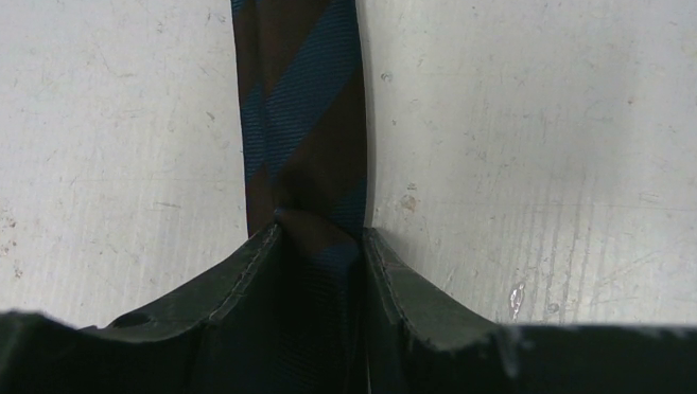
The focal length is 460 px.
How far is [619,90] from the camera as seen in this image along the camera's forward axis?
0.469ft

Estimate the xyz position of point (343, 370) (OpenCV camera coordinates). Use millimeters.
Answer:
(-2, 53, 143)

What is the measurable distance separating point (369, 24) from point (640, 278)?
117 millimetres

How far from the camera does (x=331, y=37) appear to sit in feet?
0.503

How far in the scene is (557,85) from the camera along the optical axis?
14.6 cm

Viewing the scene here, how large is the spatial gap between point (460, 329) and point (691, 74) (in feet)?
0.413

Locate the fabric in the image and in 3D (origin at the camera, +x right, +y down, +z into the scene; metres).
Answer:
(305, 84), at (-0.015, -0.038, 0.152)

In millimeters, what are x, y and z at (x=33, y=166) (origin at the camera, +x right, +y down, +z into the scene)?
(-124, -12, 176)

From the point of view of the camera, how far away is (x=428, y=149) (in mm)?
152

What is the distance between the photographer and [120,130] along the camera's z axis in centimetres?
17.1

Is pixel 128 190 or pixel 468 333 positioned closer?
pixel 468 333

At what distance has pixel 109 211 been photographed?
0.170 metres

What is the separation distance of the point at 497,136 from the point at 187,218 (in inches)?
4.36

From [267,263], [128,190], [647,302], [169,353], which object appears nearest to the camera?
[169,353]

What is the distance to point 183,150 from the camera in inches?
6.54

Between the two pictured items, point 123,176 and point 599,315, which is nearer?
point 599,315

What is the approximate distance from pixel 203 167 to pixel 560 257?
0.123 meters

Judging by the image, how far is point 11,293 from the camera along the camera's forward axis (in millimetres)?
175
